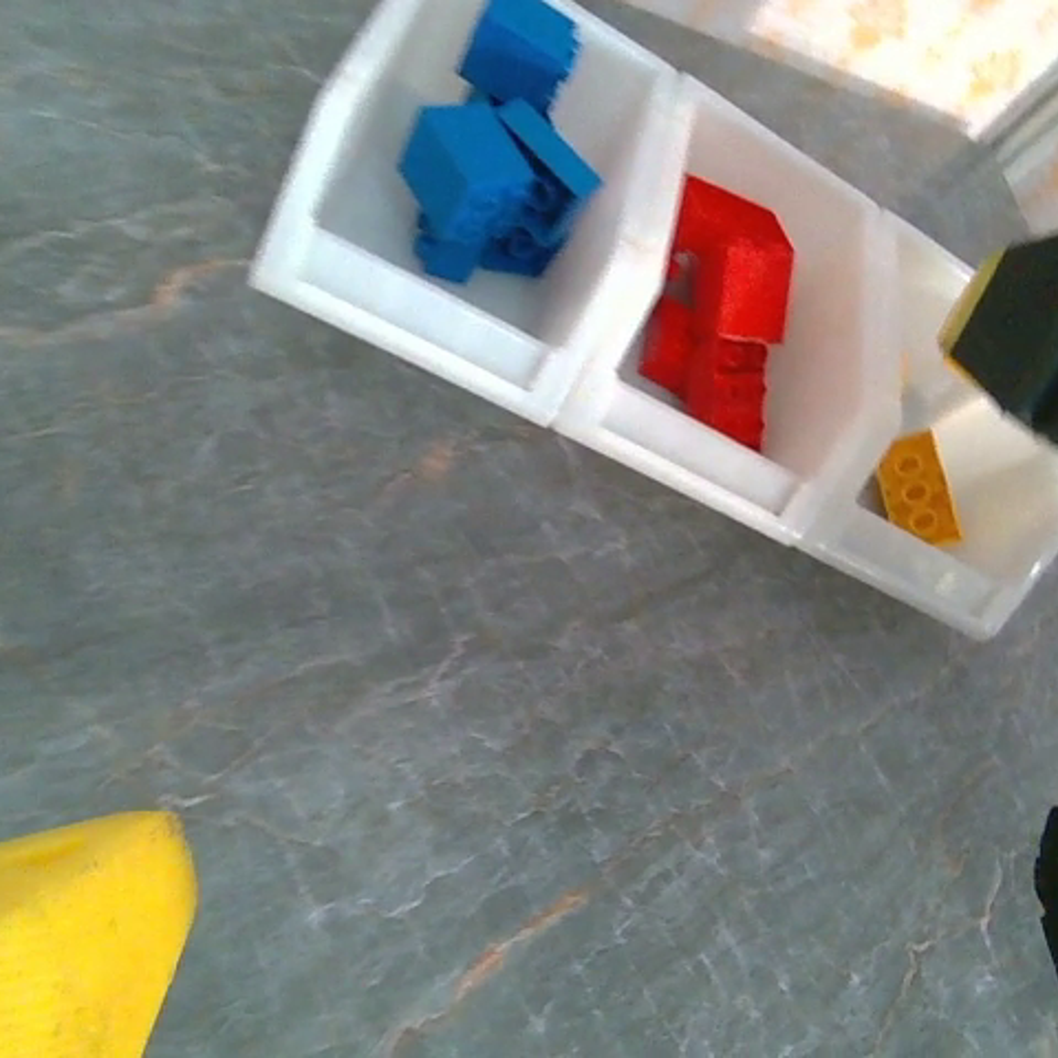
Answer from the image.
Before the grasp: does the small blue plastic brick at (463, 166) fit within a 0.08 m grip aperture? yes
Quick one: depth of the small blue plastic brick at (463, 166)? 31.9 cm
